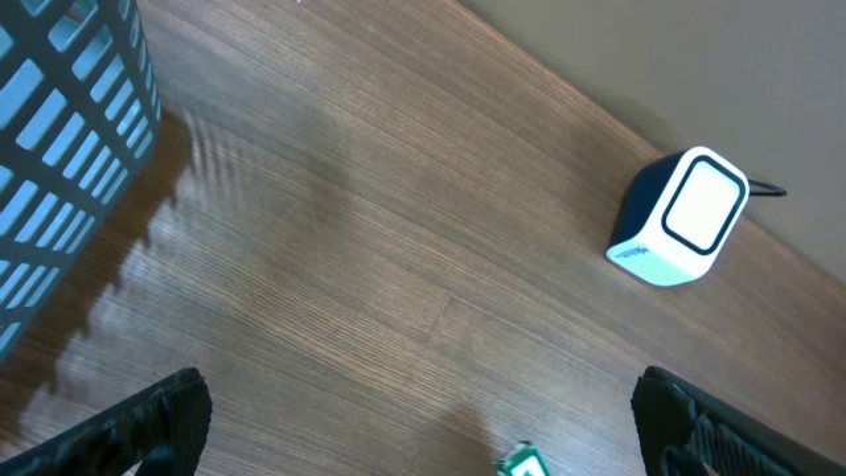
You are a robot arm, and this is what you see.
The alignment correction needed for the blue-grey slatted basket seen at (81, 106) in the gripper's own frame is 164 millimetres to the left and 40 millimetres up.
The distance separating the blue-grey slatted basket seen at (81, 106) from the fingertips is 219 millimetres.
